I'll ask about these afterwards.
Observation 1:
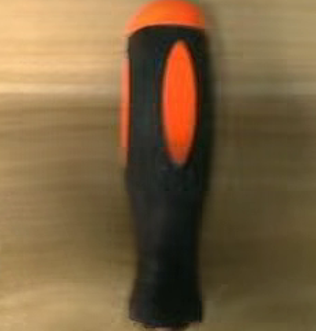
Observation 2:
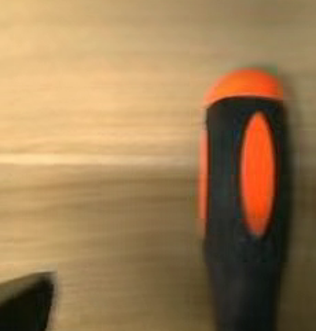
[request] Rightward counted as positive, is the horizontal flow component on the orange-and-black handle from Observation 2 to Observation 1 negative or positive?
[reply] Negative.
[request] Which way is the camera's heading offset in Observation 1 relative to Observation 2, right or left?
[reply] Right.
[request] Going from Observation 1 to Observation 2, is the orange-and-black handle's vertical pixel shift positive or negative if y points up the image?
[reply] Negative.
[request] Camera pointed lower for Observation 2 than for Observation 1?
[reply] No.
